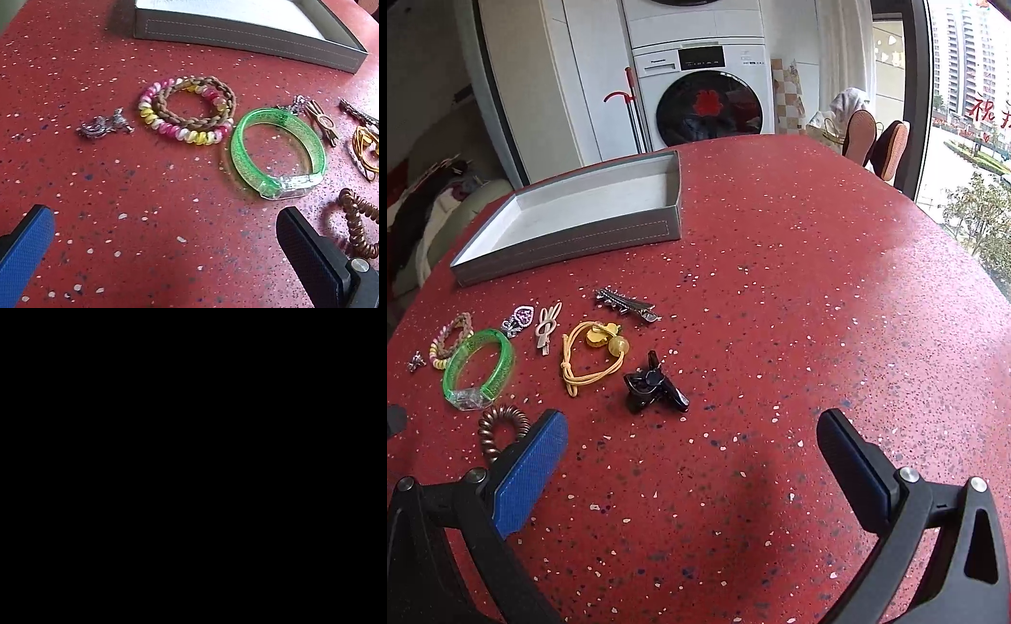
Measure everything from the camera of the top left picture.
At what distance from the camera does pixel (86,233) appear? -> 14.1 cm
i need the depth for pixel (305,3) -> 39.6 cm
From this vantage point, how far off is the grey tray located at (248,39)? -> 25.6 cm
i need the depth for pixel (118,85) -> 21.0 cm
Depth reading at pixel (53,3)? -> 28.5 cm
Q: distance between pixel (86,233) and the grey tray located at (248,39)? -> 23.5 cm
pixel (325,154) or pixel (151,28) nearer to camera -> Pixel (325,154)
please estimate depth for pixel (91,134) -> 17.1 cm
